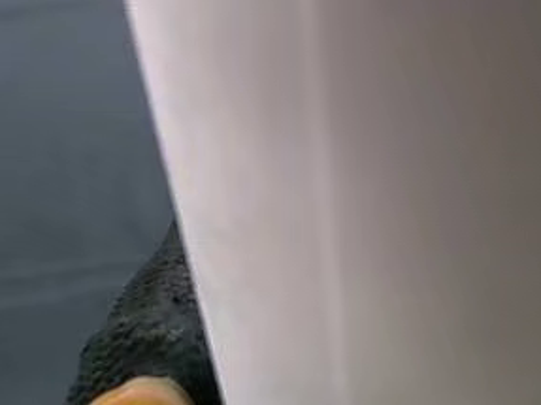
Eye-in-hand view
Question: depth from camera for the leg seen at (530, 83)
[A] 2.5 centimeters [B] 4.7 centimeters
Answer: B

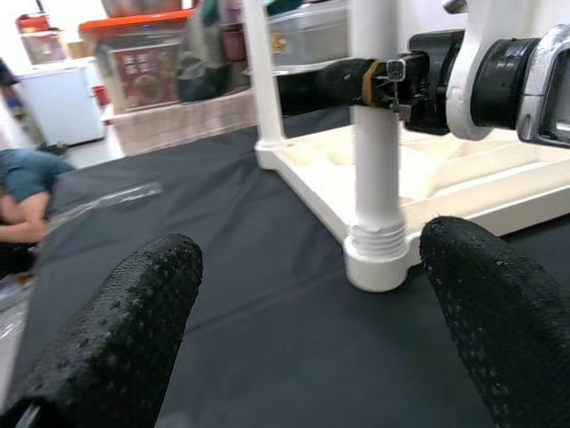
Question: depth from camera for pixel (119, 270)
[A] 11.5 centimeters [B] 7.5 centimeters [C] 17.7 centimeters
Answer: B

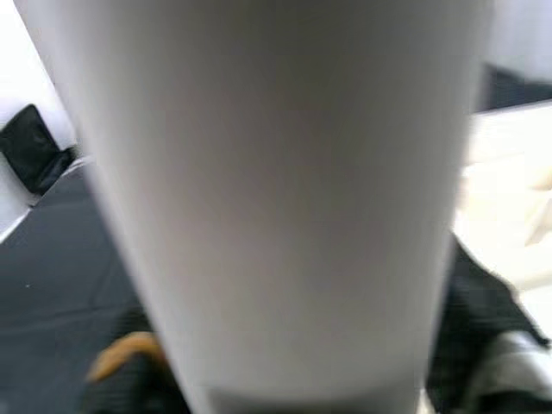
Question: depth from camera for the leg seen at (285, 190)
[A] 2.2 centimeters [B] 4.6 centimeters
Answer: B

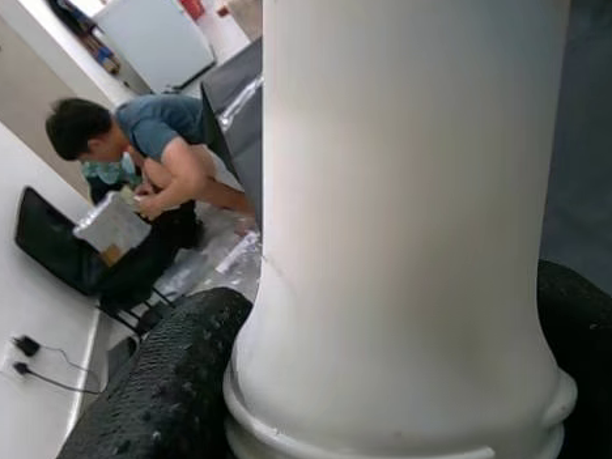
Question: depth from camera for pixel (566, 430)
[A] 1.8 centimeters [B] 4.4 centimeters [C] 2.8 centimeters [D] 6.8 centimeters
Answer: D

